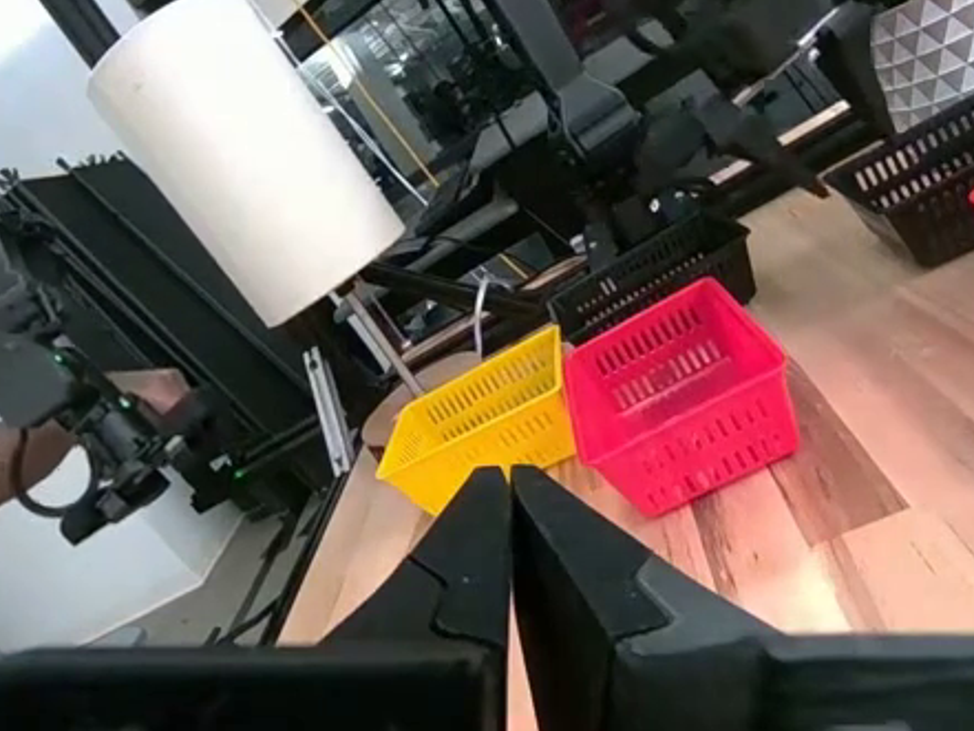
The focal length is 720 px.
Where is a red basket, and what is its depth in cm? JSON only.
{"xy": [676, 383], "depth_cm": 49.3}
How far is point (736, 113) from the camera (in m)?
0.45
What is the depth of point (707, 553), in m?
0.35
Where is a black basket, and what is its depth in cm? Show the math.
Position in the image: (652, 281)
Opposite edges: (551, 300), (748, 252)
Size in the image = sqrt((748 - 551)^2 + (300 - 252)^2) = 203 px
Actual size: about 14.8 cm
Depth = focal length * actual size / size in the image = 720 * 14.8 / 203 = 52.5 cm
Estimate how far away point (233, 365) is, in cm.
307.4
